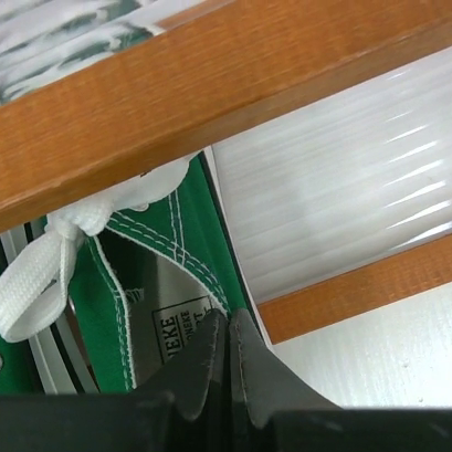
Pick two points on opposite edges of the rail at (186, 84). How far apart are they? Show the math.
Physical span ≈ 2.1 cm
Endpoints: (165, 33), (211, 142)
Span in pixels = √((211 − 165)² + (142 − 33)²) = 118 px
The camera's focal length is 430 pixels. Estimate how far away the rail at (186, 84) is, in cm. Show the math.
Distance = focal length × physical span / span in pixels = 430 × 2.1 / 118 = 7.7 cm
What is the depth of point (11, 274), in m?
0.128
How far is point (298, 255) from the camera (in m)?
0.219
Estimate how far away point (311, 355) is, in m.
0.214
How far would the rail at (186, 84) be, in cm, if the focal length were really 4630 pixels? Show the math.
Distance = focal length × physical span / span in pixels = 4630 × 2.1 / 118 = 82.4 cm
